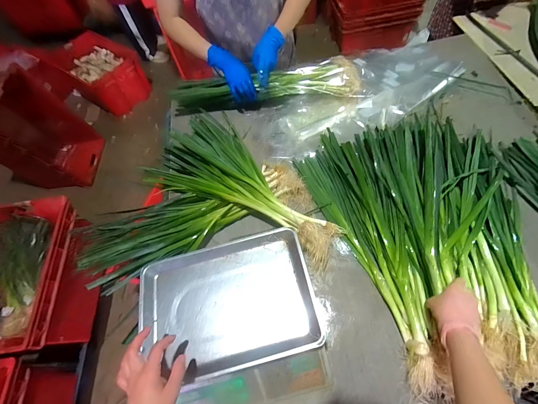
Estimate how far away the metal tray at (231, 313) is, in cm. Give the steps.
Edge pixels: (138, 326), (310, 278)
Physical size ≈ 35.5 cm
Size in the image = √((310 - 138)² + (326 - 278)²) = 179 px
Focal length ≈ 270 px
Distance from the camera = focal length × physical size / size in the image = 270 × 35.5 / 179 = 53.5 cm
